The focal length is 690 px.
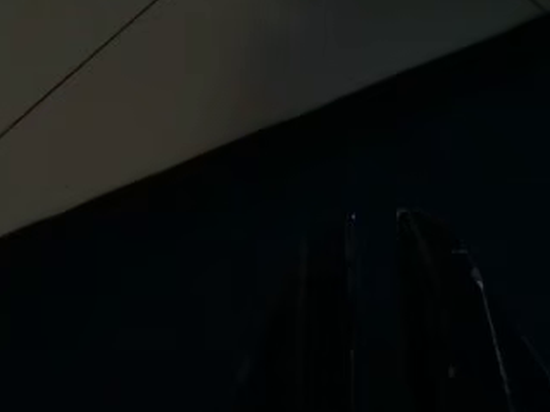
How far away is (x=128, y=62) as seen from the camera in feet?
2.642

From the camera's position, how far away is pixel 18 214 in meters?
0.791

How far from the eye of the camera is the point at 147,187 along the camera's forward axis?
0.769m

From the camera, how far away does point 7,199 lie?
31.42 inches

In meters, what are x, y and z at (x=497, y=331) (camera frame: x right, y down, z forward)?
(0.026, 0.014, 0.078)

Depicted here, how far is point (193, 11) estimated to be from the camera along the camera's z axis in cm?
80.4

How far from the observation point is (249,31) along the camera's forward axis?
794mm

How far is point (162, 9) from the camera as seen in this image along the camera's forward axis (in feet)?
2.656

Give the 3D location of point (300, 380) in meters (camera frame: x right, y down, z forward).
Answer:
(0.003, 0.020, 0.081)

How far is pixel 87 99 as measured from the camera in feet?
2.643

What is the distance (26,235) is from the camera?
77.8 centimetres

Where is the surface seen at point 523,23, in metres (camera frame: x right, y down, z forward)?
(0.279, -0.206, 0.741)
